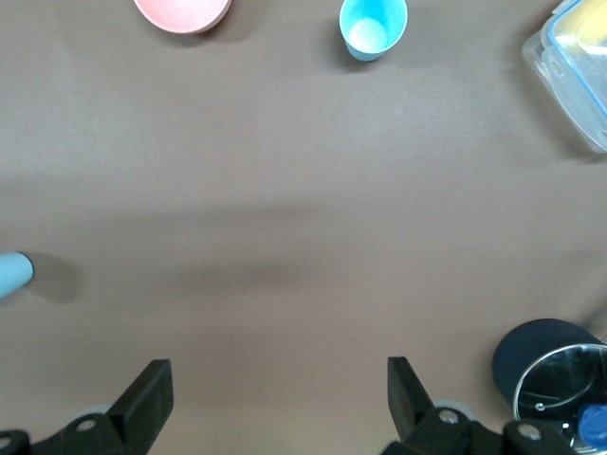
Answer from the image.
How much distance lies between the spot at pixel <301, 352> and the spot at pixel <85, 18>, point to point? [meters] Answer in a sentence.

My estimate is 0.593 m.

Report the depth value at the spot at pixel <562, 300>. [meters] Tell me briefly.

Depth: 0.544 m.

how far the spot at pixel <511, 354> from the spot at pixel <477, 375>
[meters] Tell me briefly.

Roughly 0.076 m in a straight line.

